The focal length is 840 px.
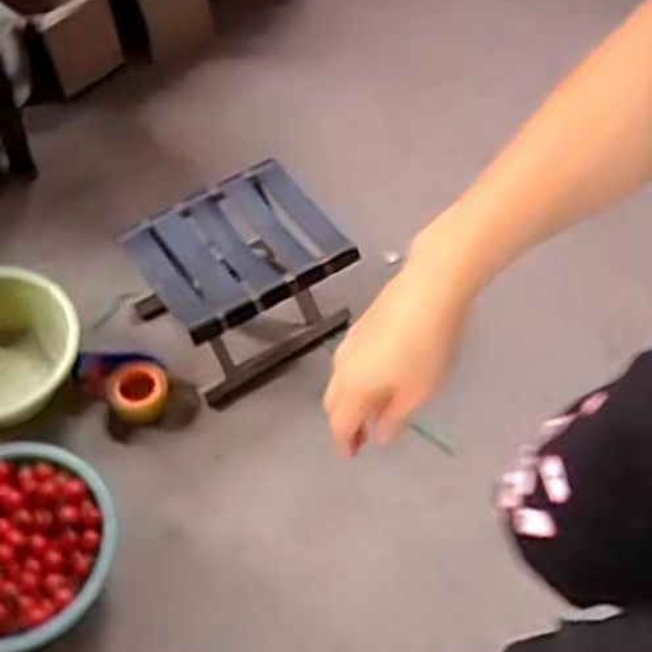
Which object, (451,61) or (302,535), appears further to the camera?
(451,61)

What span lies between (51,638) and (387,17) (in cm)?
157.2

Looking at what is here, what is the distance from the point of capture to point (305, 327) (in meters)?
1.407

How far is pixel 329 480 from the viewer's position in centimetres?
127.3

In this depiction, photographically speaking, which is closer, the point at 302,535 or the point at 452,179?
the point at 302,535

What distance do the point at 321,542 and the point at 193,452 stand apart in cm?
24.0

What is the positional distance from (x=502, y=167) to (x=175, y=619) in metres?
0.868

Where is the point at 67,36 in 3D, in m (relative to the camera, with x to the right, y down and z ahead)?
(-0.512, -0.574, 1.632)

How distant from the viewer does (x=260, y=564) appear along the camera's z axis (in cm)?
119.8

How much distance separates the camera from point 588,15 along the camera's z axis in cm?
219.4

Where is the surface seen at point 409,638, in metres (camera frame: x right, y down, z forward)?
(0.111, 0.412, 1.147)

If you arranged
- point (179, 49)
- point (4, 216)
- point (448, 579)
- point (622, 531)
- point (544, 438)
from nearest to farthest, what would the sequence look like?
point (622, 531) → point (544, 438) → point (448, 579) → point (4, 216) → point (179, 49)

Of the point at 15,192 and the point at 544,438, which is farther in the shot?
the point at 15,192

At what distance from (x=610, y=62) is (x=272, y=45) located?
1.492 metres

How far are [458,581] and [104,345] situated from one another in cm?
67.5

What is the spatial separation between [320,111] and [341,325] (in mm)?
661

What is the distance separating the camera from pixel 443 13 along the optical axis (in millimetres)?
2097

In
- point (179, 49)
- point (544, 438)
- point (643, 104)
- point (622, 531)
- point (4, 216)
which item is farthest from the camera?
point (179, 49)

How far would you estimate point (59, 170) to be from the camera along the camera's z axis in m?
1.608

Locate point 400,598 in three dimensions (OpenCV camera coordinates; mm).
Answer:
(101, 368, 1168)

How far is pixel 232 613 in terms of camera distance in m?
1.148

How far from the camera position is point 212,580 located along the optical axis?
118.0cm

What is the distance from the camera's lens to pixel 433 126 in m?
1.991
